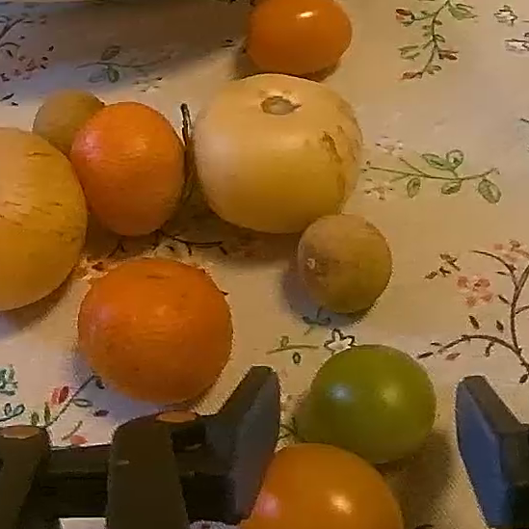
> Give your best guess for how wide the orange fruit seen at (155, 323) is.
38 mm.
> distance from the green fruit seen at (369, 401) to the orange fruit seen at (155, 323)?
52 mm.
> Give me the depth of the green fruit seen at (369, 401).
160 mm.
